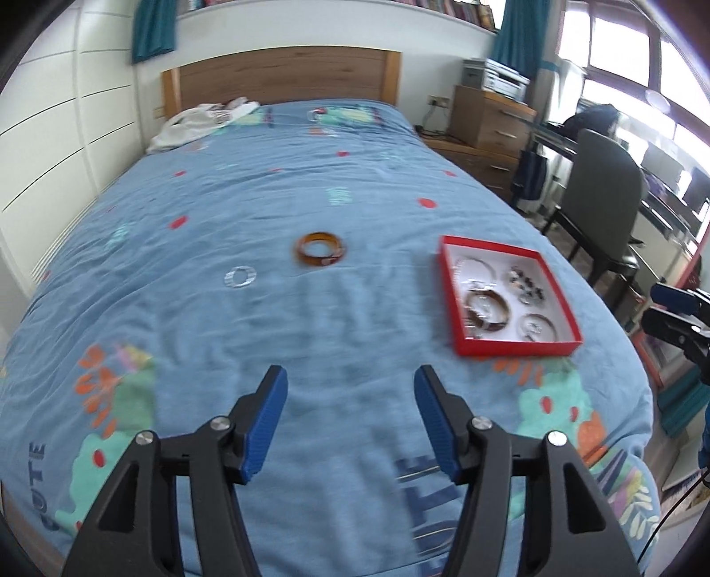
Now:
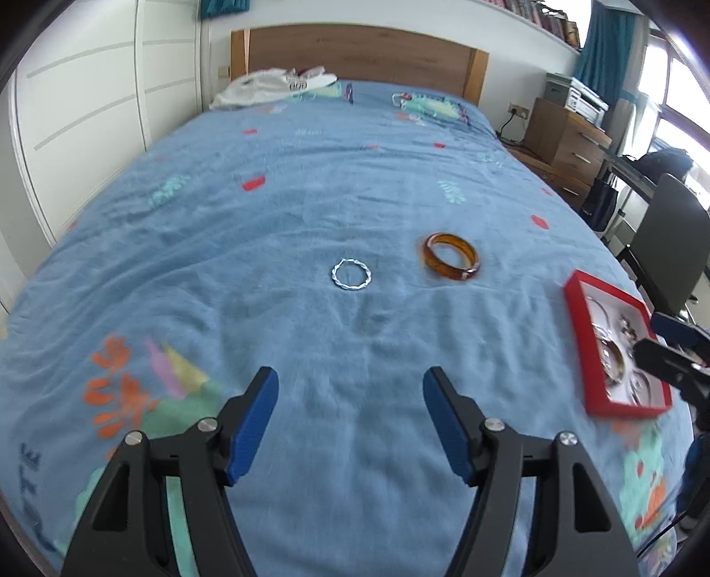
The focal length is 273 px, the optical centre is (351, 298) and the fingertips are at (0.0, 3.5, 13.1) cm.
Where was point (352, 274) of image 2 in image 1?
[238, 277]
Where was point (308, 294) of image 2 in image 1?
[209, 295]
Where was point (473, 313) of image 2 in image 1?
[327, 288]
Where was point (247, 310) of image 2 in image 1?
[173, 312]
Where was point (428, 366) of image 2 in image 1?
[287, 329]
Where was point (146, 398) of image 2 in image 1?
[115, 378]
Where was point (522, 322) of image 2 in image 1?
[377, 288]
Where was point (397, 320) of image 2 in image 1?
[267, 302]
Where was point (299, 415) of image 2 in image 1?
[203, 370]
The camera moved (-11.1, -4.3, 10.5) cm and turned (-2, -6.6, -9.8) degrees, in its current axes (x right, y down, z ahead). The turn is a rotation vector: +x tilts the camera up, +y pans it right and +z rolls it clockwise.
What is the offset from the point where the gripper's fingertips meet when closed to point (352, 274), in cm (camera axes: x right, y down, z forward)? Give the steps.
Match in image 1: (238, 277)
Lens distortion: too large to triangulate
Estimated depth: about 28.7 cm
Right of the camera = (x - centre x) * depth / focal length = (352 - 351) * 28.7 / 273 = 0.1 cm
Down from the camera = (y - centre y) * depth / focal length = (274 - 298) * 28.7 / 273 = -2.5 cm
From the fingertips = (right, down, depth) - fingertips = (0.1, -2.5, 28.7) - (0.0, 3.5, 13.1) = (0.1, -6.0, 15.6) cm
Would closing now pinch that exact spot? no
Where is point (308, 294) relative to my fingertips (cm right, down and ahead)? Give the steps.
Match in image 1: (209, 295)
Lens distortion: too large to triangulate
Estimated depth: about 26.4 cm
Right of the camera = (x - centre x) * depth / focal length = (308 - 351) * 26.4 / 273 = -4.2 cm
Down from the camera = (y - centre y) * depth / focal length = (294 - 298) * 26.4 / 273 = -0.4 cm
From the fingertips = (right, down, depth) - fingertips = (-4.2, -0.4, 26.4) - (0.0, 3.5, 13.1) = (-4.2, -3.9, 13.3) cm
Would closing now pinch that exact spot? no
